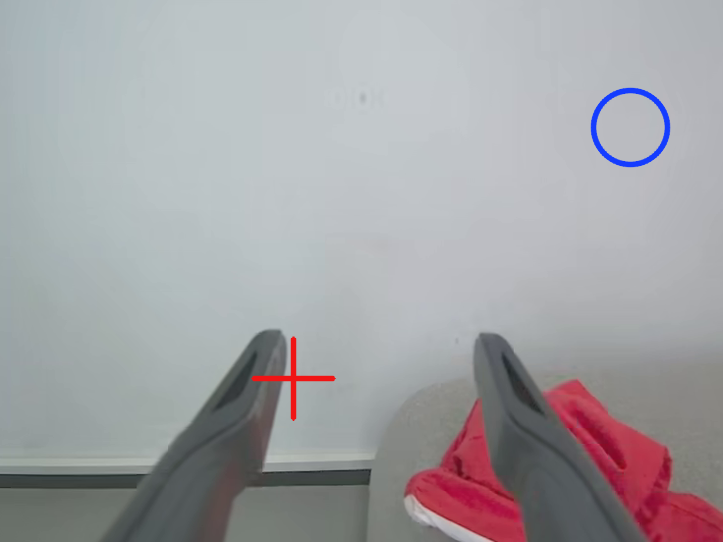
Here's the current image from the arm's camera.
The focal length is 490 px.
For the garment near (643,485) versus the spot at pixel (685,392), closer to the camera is the garment near (643,485).
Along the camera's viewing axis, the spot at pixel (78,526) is 72.2 cm out.
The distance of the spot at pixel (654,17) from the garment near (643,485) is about 40.5 cm.
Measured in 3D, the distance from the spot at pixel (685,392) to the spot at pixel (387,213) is 35.2 cm.
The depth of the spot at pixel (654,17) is 43.3 cm.
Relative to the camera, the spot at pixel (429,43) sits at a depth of 45.7 cm.
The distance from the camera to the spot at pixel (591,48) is 44.9 cm.
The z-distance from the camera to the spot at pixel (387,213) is 53.9 cm.
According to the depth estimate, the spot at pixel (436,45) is 45.8 cm from the camera.
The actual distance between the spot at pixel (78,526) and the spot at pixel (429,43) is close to 83.5 cm.
